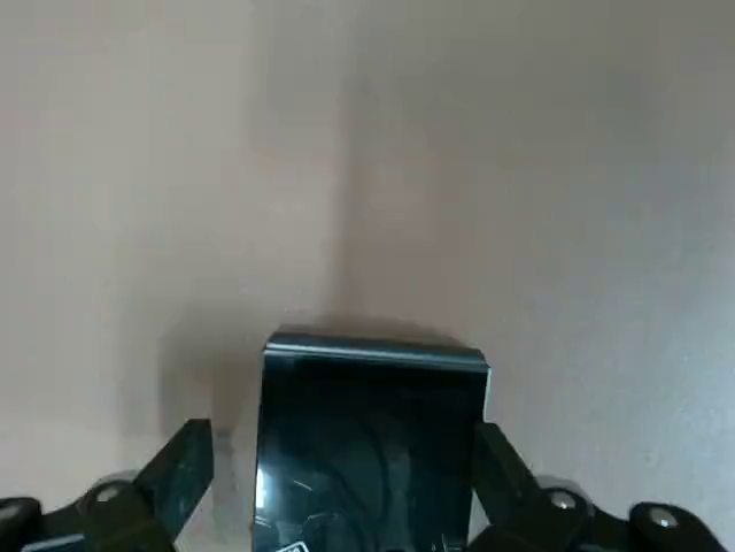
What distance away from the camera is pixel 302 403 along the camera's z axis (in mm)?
140

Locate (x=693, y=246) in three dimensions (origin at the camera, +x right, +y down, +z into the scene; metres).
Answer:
(0.110, -0.012, 0.150)

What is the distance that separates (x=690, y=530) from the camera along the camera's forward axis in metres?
0.09

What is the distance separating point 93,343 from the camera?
0.15 meters

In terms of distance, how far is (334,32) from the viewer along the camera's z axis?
14.3cm

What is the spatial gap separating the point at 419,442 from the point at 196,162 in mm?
116

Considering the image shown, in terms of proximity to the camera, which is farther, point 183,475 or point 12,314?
point 12,314

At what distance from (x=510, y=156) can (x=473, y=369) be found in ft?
0.23

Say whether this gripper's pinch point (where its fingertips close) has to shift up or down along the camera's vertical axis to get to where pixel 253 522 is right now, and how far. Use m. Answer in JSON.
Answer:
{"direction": "down", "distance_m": 0.036}

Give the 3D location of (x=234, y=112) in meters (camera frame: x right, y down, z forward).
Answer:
(-0.044, -0.056, 0.145)

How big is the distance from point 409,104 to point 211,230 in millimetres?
77

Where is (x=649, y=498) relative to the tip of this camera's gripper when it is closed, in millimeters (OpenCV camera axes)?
(109, 27, 3)

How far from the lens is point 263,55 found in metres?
0.14

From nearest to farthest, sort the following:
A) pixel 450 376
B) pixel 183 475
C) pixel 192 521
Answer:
pixel 183 475, pixel 450 376, pixel 192 521

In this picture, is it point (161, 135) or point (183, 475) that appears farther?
point (161, 135)

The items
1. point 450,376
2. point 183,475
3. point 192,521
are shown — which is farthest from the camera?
point 192,521

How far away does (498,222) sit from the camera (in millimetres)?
149

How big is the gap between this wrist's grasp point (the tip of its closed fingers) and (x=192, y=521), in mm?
66

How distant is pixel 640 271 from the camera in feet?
0.49

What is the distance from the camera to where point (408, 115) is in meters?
0.14

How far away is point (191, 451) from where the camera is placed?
124 millimetres

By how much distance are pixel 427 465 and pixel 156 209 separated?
12.2 centimetres

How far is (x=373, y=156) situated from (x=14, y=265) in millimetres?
127

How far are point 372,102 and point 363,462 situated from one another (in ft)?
0.38

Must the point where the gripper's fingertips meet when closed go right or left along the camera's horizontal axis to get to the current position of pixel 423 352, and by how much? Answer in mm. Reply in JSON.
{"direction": "right", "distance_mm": 25}

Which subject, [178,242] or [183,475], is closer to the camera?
[183,475]

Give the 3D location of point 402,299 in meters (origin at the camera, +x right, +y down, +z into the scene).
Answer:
(0.011, 0.006, 0.151)
